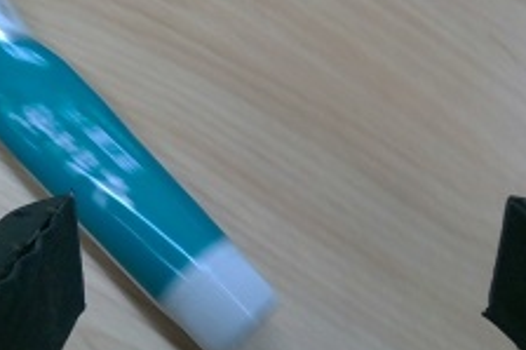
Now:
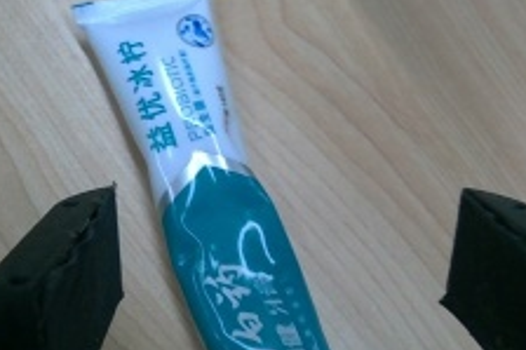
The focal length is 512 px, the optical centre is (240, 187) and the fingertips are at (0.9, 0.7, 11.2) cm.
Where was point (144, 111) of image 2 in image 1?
out of view
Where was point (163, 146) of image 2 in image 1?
out of view
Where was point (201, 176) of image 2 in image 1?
out of view
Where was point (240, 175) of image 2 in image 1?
[24, 39]
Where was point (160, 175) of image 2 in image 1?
out of view
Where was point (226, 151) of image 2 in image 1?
[7, 26]
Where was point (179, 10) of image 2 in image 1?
out of view
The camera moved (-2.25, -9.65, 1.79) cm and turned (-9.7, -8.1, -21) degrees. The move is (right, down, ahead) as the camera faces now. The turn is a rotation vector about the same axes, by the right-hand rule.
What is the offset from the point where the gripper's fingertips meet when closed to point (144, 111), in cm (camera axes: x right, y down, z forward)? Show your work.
Match in image 1: out of view, so can't triangulate
Depth by eye ≈ 15.7 cm
Right of the camera = (x − centre x) × depth ÷ focal length = (144 − 240) × 15.7 ÷ 512 = -2.9 cm
Down from the camera = (y − centre y) × depth ÷ focal length = (111 − 187) × 15.7 ÷ 512 = -2.3 cm
From the fingertips = (right, down, depth) − fingertips = (-2.9, -2.3, 15.7) − (0.9, 0.7, 11.2) = (-3.8, -3.0, 4.5) cm
If I closed now, would that point be between the fingertips? no
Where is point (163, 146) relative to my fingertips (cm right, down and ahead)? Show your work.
Match in image 1: out of view, so can't triangulate
Depth by eye ≈ 15.5 cm
Right of the camera = (x − centre x) × depth ÷ focal length = (163 − 240) × 15.5 ÷ 512 = -2.3 cm
Down from the camera = (y − centre y) × depth ÷ focal length = (146 − 187) × 15.5 ÷ 512 = -1.2 cm
From the fingertips = (right, down, depth) − fingertips = (-2.3, -1.2, 15.5) − (0.9, 0.7, 11.2) = (-3.2, -1.9, 4.3) cm
If I closed now, would that point be between the fingertips? no
